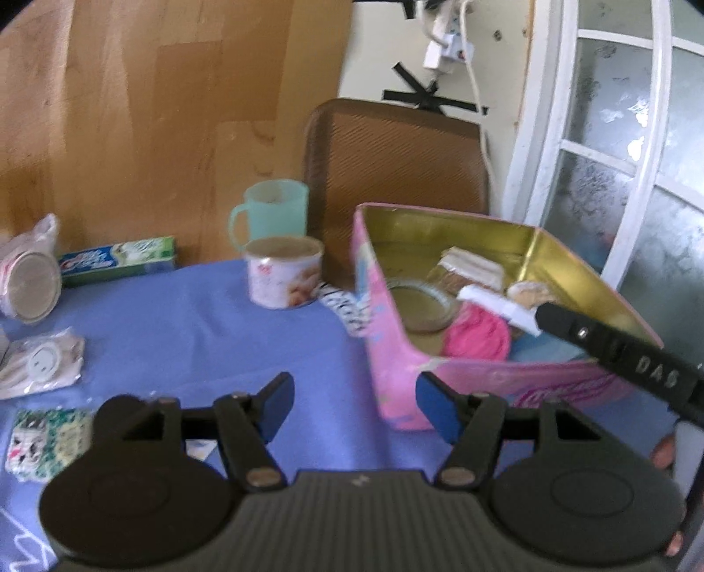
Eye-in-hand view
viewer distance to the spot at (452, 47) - 0.359 meters
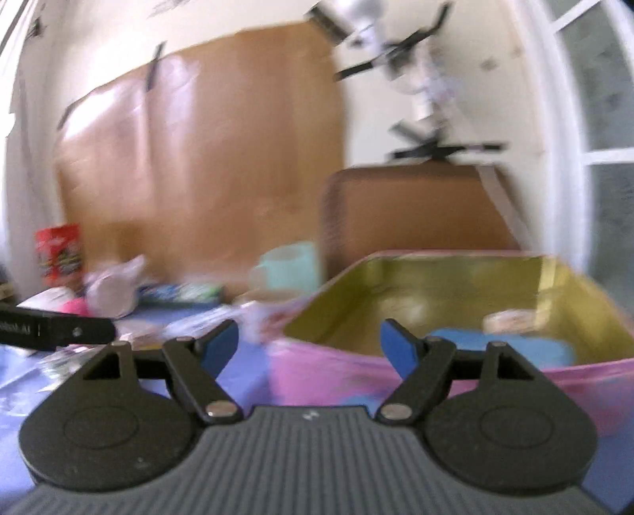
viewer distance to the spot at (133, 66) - 0.496 meters
